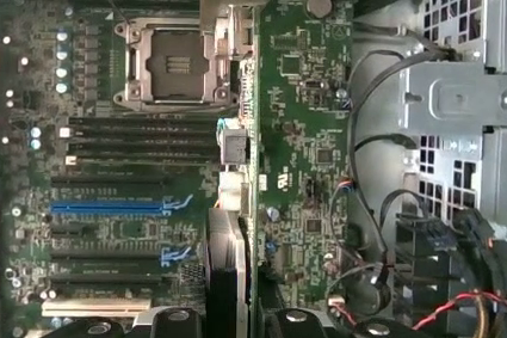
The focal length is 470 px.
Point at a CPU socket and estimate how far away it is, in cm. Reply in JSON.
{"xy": [175, 71], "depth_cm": 38.0}
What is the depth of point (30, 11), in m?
0.377
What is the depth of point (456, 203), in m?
0.341
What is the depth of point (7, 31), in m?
0.377
